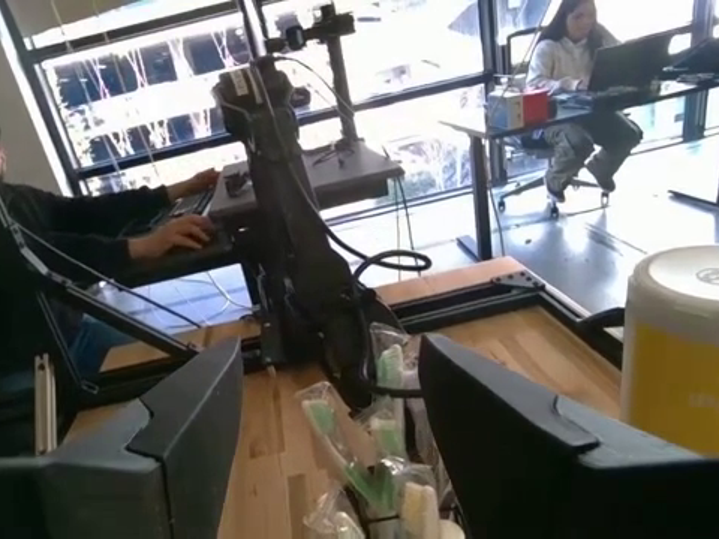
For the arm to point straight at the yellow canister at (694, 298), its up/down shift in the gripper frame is 7 centimetres down.
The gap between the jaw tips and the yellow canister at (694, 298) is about 33 centimetres.
